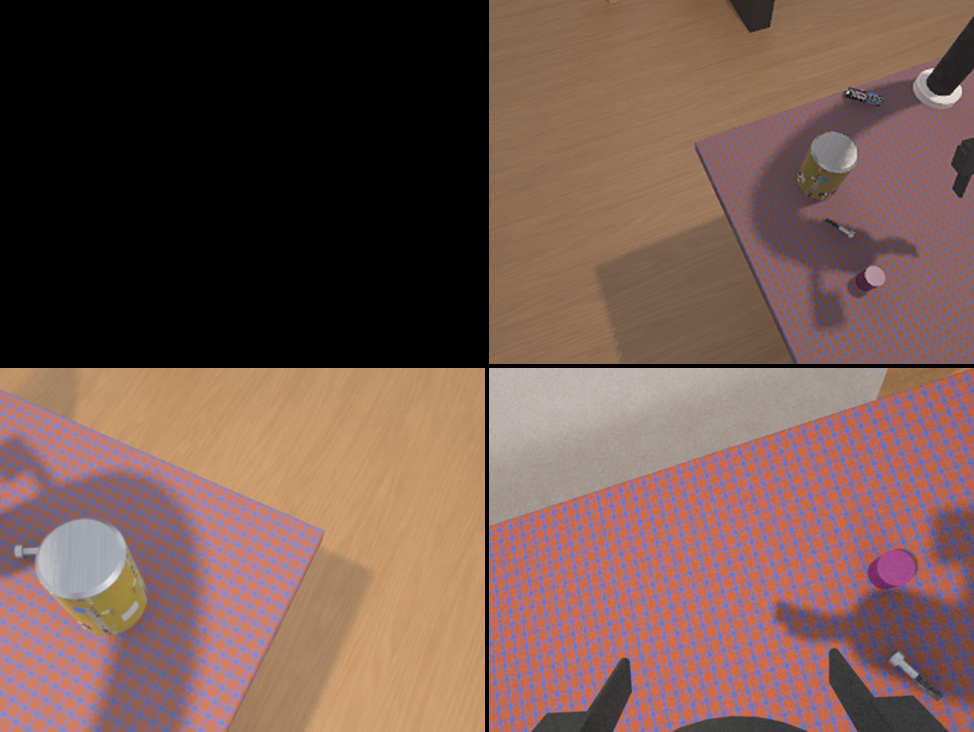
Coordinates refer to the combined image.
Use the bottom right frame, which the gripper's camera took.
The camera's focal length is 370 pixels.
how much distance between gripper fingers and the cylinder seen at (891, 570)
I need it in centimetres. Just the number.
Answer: 19.8
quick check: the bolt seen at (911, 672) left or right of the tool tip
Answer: right
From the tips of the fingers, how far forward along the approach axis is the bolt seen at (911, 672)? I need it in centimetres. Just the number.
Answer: 14.2
